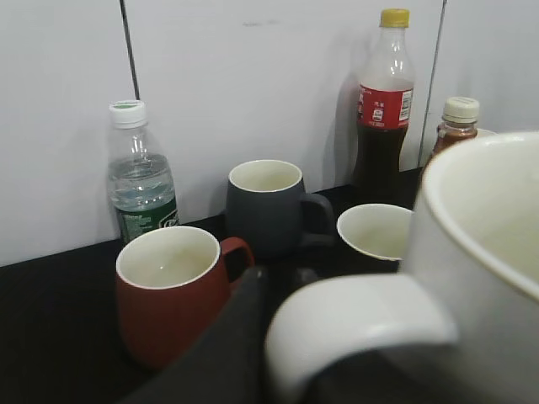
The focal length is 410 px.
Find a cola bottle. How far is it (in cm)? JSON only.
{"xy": [386, 83], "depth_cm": 44.9}
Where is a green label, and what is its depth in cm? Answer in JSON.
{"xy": [136, 223], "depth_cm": 38.2}
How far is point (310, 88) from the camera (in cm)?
48.5
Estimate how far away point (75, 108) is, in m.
0.393
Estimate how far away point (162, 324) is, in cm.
29.0
